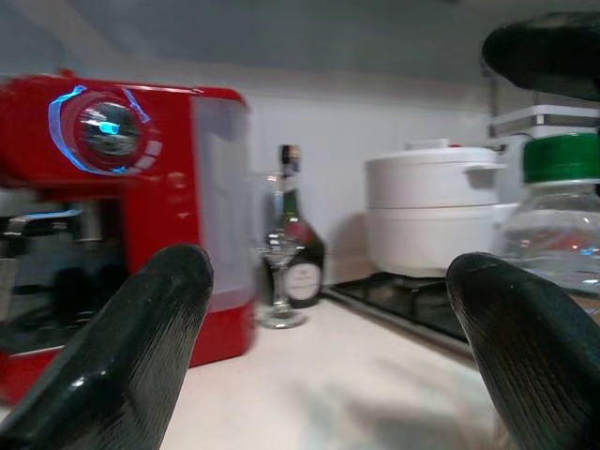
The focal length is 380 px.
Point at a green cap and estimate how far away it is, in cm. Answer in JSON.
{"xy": [562, 156], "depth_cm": 15.3}
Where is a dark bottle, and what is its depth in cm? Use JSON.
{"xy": [298, 251], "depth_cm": 54.1}
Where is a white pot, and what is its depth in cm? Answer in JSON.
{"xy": [431, 220], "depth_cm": 49.8}
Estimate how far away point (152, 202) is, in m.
0.36
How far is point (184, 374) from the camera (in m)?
0.08
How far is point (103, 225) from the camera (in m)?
0.39
